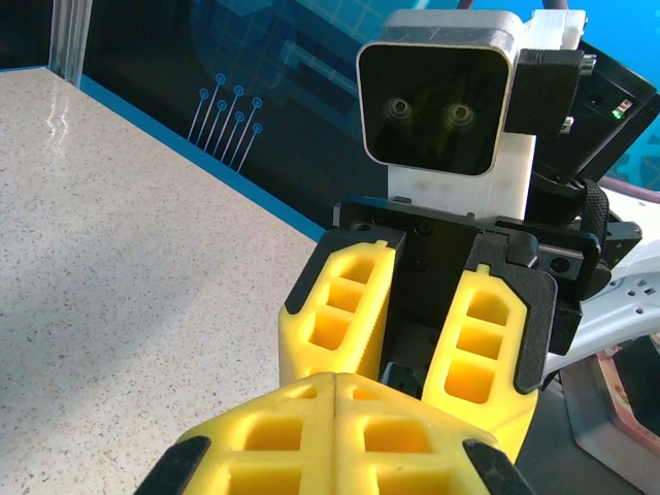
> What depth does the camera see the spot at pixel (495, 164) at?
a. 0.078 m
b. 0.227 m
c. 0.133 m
c.
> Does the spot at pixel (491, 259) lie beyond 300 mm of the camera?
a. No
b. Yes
a.
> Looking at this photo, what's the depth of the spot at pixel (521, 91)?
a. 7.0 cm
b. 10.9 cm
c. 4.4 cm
b.
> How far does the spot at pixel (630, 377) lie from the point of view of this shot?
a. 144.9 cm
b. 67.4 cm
b.
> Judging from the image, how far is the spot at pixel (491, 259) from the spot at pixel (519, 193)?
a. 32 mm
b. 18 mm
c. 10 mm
a.
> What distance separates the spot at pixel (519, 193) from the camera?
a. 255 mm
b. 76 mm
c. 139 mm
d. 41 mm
c.
